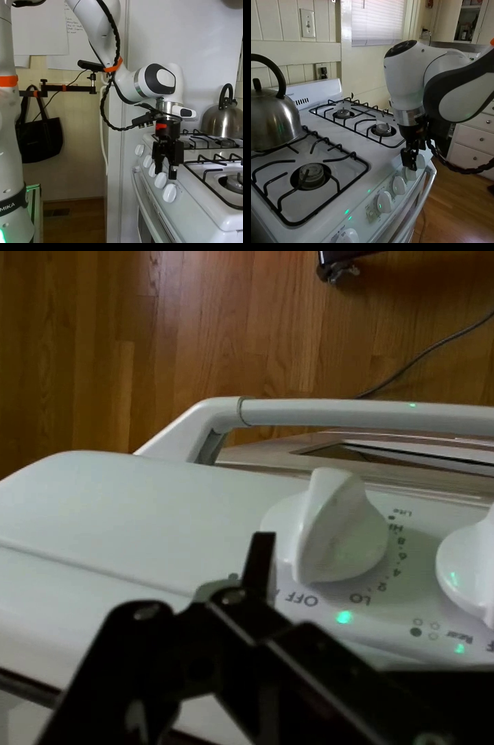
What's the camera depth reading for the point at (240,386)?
116.4 cm
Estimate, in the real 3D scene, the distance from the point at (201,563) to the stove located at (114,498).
6.8 cm
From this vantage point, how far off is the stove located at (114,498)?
24.9 cm
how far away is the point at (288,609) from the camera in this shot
18.2 cm
